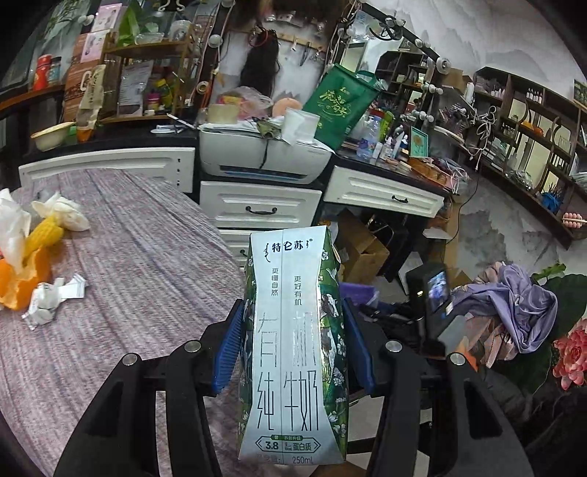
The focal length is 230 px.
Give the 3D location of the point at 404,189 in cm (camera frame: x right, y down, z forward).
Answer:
(51.7, -26.6, 93.9)

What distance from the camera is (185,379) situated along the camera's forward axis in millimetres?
58

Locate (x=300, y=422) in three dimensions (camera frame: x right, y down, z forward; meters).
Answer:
(0.002, 0.067, 0.067)

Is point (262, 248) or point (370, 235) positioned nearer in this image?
point (262, 248)

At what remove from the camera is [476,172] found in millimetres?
1161

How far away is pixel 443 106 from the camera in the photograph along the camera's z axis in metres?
1.010

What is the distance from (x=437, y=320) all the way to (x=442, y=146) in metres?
1.533

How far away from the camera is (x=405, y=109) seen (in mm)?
1786

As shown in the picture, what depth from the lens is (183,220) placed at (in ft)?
0.981

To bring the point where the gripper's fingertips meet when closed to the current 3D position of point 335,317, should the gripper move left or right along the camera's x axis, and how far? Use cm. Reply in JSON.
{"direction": "right", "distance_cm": 1.9}

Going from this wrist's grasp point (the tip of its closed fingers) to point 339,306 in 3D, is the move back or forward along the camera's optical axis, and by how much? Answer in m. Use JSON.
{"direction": "back", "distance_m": 0.027}

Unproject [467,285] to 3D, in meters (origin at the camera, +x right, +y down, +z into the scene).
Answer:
(0.630, 0.142, 0.629)

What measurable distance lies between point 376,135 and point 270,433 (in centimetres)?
97.9

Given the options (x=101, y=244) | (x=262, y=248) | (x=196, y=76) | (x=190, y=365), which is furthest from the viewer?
(x=196, y=76)

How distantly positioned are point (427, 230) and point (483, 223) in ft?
1.773

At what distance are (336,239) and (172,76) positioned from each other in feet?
3.918

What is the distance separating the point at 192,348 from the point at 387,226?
4.463 feet

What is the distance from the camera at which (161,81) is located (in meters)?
0.582

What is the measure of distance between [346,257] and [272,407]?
120.8cm

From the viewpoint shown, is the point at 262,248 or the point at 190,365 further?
the point at 262,248

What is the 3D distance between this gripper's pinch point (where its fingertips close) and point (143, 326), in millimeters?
144

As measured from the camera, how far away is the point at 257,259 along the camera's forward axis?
0.391 ft

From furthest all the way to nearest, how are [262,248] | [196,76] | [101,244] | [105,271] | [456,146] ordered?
[456,146], [196,76], [101,244], [105,271], [262,248]

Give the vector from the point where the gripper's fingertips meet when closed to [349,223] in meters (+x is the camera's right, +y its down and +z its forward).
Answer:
(0.319, -0.170, 1.147)

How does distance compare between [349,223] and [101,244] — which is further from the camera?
[349,223]

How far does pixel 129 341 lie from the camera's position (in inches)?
5.69

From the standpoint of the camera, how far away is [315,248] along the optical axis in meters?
0.119
